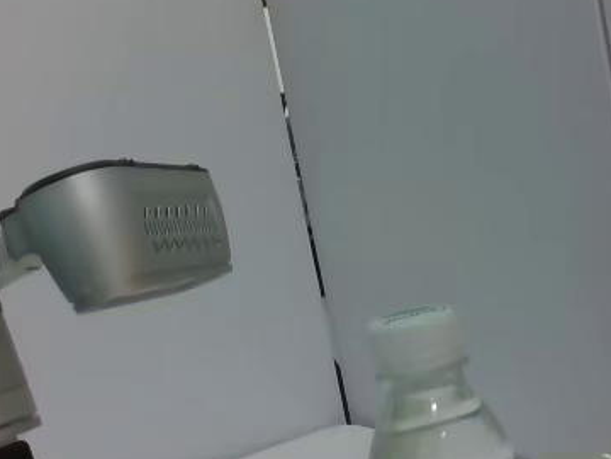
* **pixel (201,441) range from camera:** 895 mm
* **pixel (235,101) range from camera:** 915 mm
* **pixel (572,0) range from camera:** 595 mm
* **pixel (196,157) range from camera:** 898 mm
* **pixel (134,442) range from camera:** 871 mm
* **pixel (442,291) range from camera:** 777 mm
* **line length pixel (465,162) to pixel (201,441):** 353 mm
